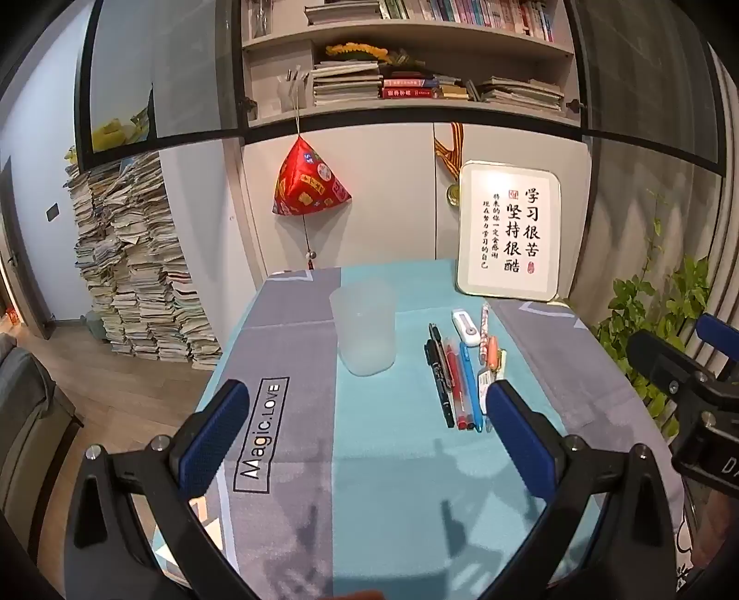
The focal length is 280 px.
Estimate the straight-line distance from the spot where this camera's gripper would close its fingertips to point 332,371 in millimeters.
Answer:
239

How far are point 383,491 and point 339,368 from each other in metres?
0.18

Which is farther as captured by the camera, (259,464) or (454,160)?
(454,160)

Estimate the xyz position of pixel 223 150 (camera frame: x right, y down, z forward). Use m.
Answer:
(-0.382, -0.391, 0.583)

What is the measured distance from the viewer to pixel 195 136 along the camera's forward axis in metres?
0.43

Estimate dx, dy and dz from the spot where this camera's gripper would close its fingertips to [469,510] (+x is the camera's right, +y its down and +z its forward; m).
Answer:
(0.086, 0.150, 0.058)

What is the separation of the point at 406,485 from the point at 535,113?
3.015 feet

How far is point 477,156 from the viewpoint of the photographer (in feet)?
2.15

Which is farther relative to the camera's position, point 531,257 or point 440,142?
point 440,142

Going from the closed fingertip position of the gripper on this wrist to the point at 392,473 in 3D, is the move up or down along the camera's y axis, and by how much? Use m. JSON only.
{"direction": "down", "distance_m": 0.128}

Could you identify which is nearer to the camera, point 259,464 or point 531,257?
point 259,464

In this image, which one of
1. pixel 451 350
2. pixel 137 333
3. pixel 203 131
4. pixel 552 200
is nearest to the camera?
pixel 451 350

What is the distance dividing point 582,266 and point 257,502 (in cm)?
116.8

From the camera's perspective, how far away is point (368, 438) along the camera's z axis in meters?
0.27

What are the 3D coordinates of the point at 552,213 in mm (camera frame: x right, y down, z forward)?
(324, -157, 415)

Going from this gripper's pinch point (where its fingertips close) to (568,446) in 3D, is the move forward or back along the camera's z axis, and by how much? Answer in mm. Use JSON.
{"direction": "back", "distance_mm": 72}

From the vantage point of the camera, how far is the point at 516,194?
431 mm

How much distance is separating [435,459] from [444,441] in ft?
0.08

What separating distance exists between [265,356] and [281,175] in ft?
1.44

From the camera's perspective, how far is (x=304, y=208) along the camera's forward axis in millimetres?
636

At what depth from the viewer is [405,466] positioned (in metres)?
0.24

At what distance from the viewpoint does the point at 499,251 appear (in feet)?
1.49

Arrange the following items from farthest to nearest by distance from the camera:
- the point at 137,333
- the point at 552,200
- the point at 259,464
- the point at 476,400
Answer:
the point at 137,333 > the point at 552,200 > the point at 476,400 > the point at 259,464

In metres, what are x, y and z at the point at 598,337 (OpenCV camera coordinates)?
(0.516, 0.081, 0.485)

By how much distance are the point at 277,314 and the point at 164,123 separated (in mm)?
438

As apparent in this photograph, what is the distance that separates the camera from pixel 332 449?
0.847 feet

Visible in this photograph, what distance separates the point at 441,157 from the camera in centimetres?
65.5
